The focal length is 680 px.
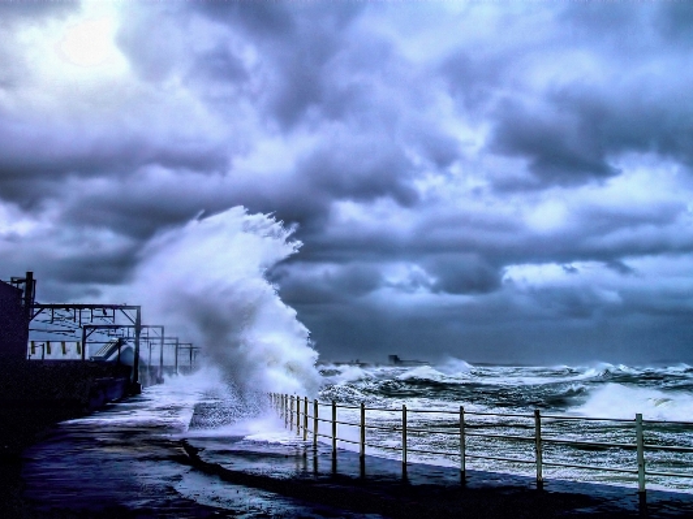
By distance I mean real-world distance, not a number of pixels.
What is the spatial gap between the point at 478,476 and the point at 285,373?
36.2m

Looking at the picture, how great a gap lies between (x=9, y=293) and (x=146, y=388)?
46.6 feet

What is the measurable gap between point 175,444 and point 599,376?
2516 inches

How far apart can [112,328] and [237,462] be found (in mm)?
51550

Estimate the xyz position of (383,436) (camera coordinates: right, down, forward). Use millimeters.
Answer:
(1114, 5307, 20318)

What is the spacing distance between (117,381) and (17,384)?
36.3ft

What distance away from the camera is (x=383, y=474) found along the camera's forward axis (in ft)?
36.3

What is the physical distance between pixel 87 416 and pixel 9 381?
2475 cm

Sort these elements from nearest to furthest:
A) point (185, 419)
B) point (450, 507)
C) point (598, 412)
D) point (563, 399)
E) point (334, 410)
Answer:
point (450, 507)
point (334, 410)
point (185, 419)
point (598, 412)
point (563, 399)

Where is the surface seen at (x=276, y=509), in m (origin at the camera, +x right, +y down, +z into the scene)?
(-0.87, 3.12, 8.48)

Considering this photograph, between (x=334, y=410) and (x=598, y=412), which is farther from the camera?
(x=598, y=412)

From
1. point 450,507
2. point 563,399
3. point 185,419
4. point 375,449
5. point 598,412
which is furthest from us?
point 563,399

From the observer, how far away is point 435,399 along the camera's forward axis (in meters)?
42.0

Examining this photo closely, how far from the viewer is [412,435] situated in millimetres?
20748

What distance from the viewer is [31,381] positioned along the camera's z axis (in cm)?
4813

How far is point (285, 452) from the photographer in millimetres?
13972

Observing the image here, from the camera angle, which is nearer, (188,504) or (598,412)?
(188,504)

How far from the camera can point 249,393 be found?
141 ft

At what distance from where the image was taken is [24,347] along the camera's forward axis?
2268 inches

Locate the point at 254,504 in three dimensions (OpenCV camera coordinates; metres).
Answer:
(-1.19, 3.17, 8.79)

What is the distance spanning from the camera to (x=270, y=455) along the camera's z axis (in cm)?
1336

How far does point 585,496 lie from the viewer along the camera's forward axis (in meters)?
9.07

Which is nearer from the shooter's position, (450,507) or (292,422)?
(450,507)
